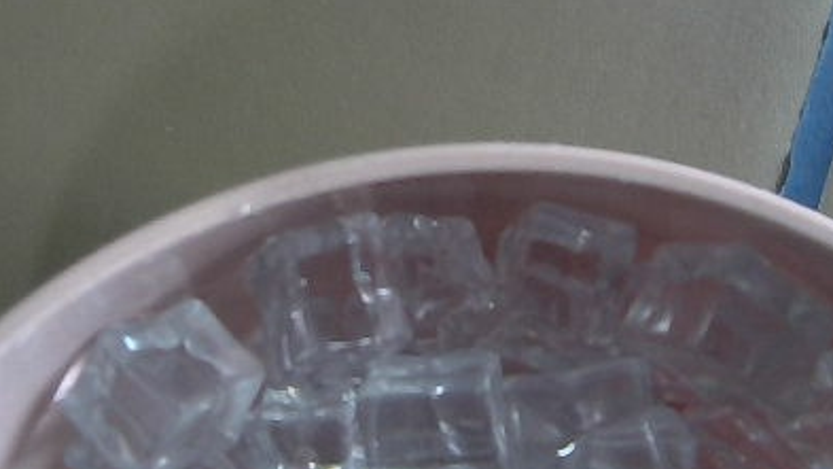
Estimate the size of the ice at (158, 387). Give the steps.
Actual span ≈ 2.8 cm
Endpoints: (106, 331), (217, 451)
Apparent span = sqrt((217 - 106)^2 + (451 - 331)^2) = 163 px
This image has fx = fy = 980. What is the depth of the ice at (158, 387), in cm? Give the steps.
Distance = focal length * actual span / apparent span = 980 * 2.8 / 163 = 16.8 cm
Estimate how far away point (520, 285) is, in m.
0.17
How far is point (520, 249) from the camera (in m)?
0.17
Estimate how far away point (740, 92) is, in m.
0.23
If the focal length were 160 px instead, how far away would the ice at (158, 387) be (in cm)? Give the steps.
Distance = focal length * actual span / apparent span = 160 * 2.8 / 163 = 2.7 cm
